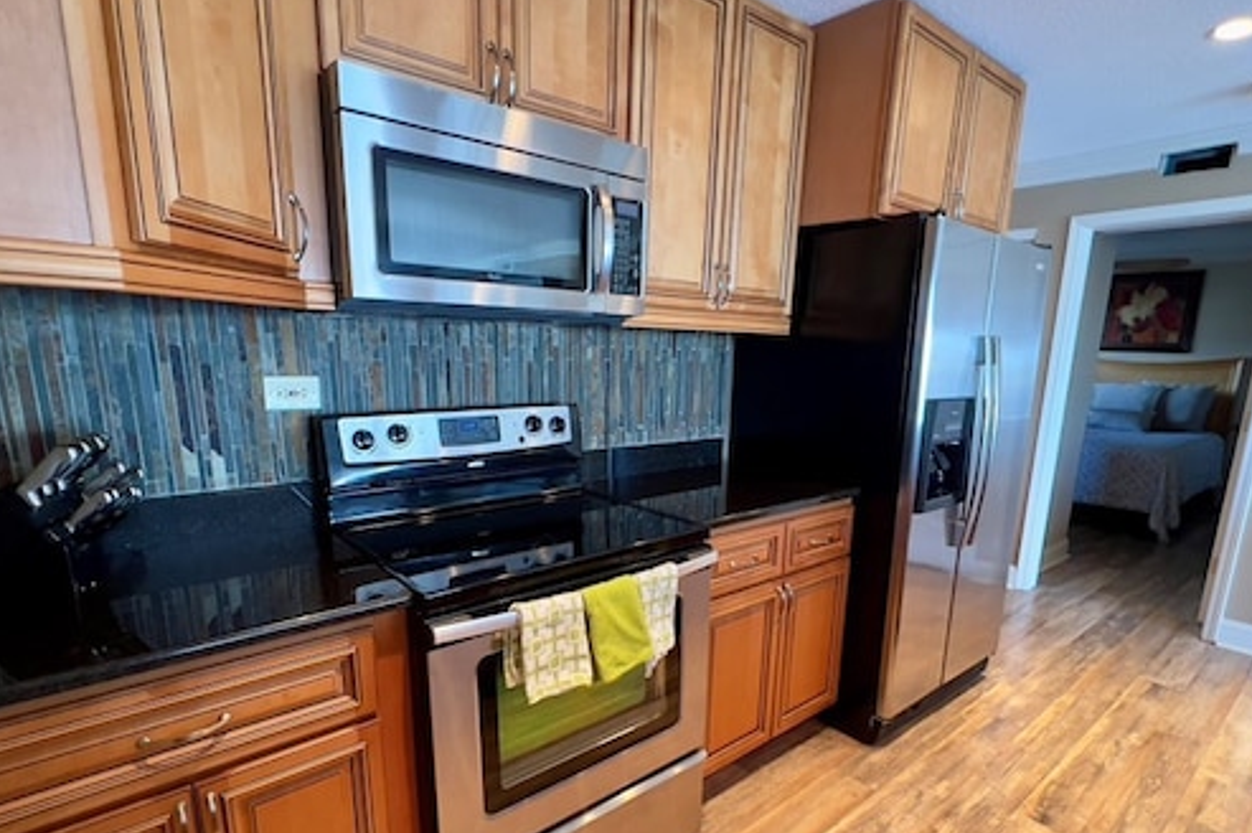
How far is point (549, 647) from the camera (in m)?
1.302
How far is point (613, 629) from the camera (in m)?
1.398
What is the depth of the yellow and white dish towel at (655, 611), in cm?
148.0
